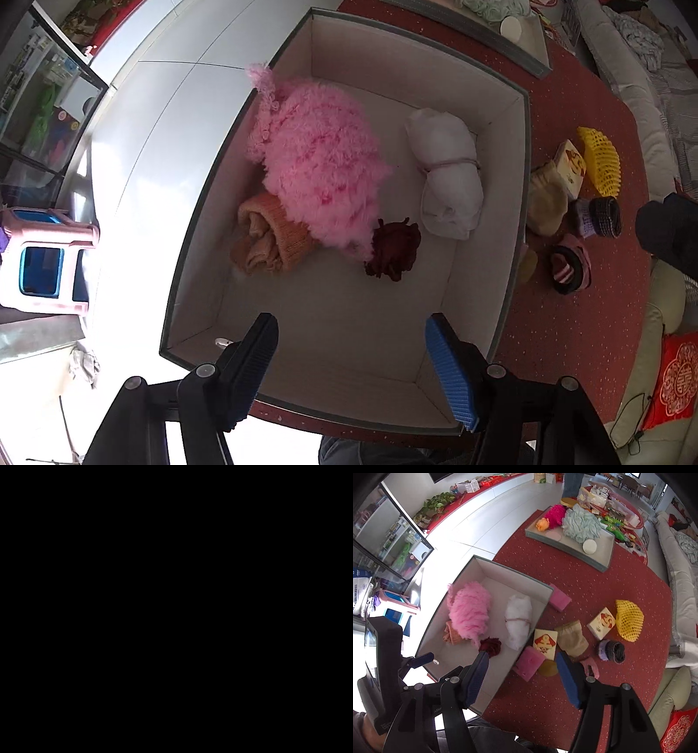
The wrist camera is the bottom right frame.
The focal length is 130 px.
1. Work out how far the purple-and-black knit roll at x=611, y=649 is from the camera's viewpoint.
Approx. 9.4 inches.
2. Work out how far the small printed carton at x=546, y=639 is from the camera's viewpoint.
Approx. 11.4 inches.
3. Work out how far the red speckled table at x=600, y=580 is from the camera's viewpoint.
Approx. 13.5 inches.
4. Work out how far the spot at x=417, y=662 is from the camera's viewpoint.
Approx. 6.5 inches.
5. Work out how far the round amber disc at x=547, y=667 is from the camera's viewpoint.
Approx. 11.2 inches.
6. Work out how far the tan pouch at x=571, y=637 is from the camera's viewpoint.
Approx. 10.9 inches.
